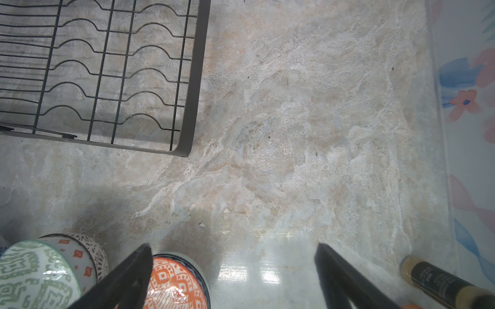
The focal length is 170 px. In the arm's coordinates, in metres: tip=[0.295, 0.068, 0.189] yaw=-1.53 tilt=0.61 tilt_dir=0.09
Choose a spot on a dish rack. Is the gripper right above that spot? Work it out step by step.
Dish rack: pixel (102, 62)
Going straight down, the gripper lands at: (236, 206)
Gap right in the image ≈ -0.225 m
Gap up in the image ≈ 0.222 m
Image right, in the arm's axes = (cos(yaw), sin(yaw)) = (cos(-1.53), sin(-1.53)) = (0.041, -0.999)
Image up, in the arm's axes = (-sin(yaw), cos(yaw)) = (0.999, 0.041)
Move = gap right × image right + gap up × image up = -0.225 × (0.041, -0.999) + 0.222 × (0.999, 0.041) = (0.213, 0.234) m
Goal = tip + move = (0.295, 0.068) + (0.213, 0.234) = (0.508, 0.302) m
Distance to move = √(0.213² + 0.234²) = 0.316 m
Lined up (within 0.02 m)? 0.316 ≥ 0.02, so no
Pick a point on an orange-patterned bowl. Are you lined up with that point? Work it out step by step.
Orange-patterned bowl: pixel (178, 286)
Going straight down, the gripper lands at: (236, 206)
Gap right in the image ≈ -0.063 m
Gap up in the image ≈ -0.071 m
Image right, in the arm's axes = (cos(yaw), sin(yaw)) = (cos(-1.53), sin(-1.53)) = (0.041, -0.999)
Image up, in the arm's axes = (-sin(yaw), cos(yaw)) = (0.999, 0.041)
Move = gap right × image right + gap up × image up = -0.063 × (0.041, -0.999) + (-0.071) × (0.999, 0.041) = (-0.074, 0.060) m
Goal = tip + move = (0.295, 0.068) + (-0.074, 0.060) = (0.221, 0.128) m
Distance to move = √((-0.074)² + 0.060²) = 0.095 m
Lined up (within 0.02 m)? 0.095 ≥ 0.02, so no
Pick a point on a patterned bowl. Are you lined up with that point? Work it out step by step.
Patterned bowl: pixel (30, 263)
Going straight down, the gripper lands at: (236, 206)
Gap right in the image ≈ -0.225 m
Gap up in the image ≈ -0.047 m
Image right, in the arm's axes = (cos(yaw), sin(yaw)) = (cos(-1.53), sin(-1.53)) = (0.041, -0.999)
Image up, in the arm's axes = (-sin(yaw), cos(yaw)) = (0.999, 0.041)
Move = gap right × image right + gap up × image up = -0.225 × (0.041, -0.999) + (-0.047) × (0.999, 0.041) = (-0.056, 0.223) m
Goal = tip + move = (0.295, 0.068) + (-0.056, 0.223) = (0.239, 0.291) m
Distance to move = √((-0.056)² + 0.223²) = 0.230 m
Lined up (within 0.02 m)? 0.230 ≥ 0.02, so no
